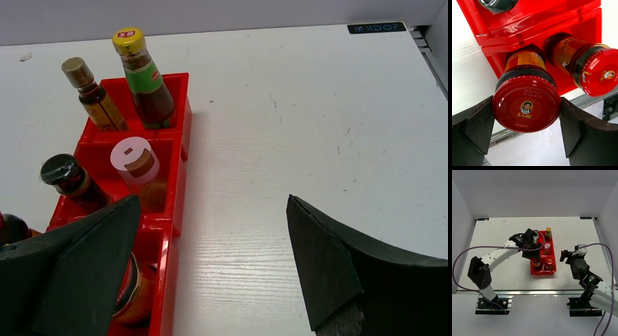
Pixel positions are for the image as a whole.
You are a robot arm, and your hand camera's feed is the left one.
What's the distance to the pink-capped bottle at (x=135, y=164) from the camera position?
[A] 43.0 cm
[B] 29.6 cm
B
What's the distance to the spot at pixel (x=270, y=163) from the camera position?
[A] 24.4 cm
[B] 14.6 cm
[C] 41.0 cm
C
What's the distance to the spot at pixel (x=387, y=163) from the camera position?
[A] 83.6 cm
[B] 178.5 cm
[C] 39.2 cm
C
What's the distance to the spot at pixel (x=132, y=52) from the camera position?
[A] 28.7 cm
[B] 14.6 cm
A
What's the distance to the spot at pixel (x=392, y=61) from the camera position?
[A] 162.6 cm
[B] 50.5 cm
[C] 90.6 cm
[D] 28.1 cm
B
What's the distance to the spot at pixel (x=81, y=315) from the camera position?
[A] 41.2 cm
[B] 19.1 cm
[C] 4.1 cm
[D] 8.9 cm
D
